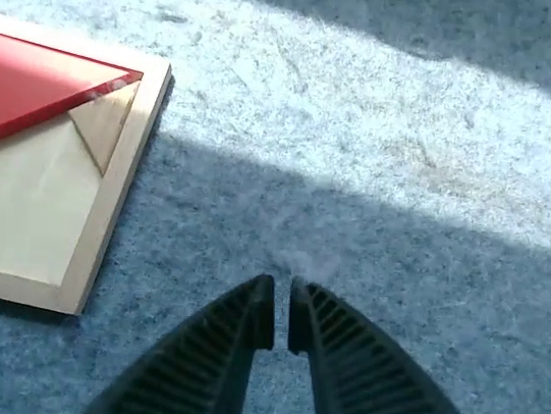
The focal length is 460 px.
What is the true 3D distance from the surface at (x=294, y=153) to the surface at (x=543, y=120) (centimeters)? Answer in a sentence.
They're about 13.8 cm apart.
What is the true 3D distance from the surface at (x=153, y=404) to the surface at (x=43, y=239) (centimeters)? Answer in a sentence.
They're about 14.0 cm apart.
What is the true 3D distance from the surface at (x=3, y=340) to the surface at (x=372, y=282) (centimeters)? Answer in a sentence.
They're about 15.3 cm apart.
